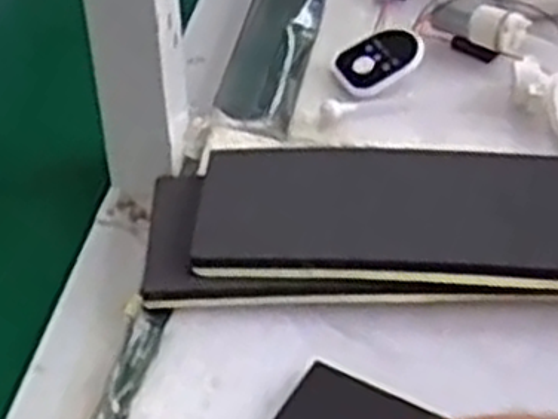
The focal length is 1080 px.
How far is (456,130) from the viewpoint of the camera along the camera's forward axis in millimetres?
675

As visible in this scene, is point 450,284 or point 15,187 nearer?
point 450,284

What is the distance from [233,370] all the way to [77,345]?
8.4 centimetres

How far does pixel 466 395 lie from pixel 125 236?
20.7cm

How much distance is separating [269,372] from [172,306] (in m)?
0.061

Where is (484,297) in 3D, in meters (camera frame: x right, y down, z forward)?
(0.102, 0.043, 0.554)

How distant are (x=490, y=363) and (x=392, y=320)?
0.051 metres

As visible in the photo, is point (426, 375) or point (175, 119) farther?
point (175, 119)

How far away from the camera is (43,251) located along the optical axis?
68.4cm

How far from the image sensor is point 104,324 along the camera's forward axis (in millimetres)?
570

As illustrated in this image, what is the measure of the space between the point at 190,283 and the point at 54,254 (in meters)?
0.160

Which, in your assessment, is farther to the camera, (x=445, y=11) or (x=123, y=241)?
(x=445, y=11)

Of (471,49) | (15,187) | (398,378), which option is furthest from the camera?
(471,49)

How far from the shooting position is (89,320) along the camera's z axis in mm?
570

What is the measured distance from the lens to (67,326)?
0.565 metres

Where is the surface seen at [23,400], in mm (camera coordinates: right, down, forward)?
(-126, 93, 537)

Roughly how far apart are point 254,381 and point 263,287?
0.049m

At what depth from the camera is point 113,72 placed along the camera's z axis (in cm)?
58.5

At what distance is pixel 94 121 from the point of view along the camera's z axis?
2.107ft

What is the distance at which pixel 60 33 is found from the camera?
0.619 metres

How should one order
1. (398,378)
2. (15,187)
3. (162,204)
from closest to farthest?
(398,378) → (162,204) → (15,187)

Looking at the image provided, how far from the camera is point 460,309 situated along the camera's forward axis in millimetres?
554

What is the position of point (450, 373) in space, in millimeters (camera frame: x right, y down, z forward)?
(83, 79, 541)
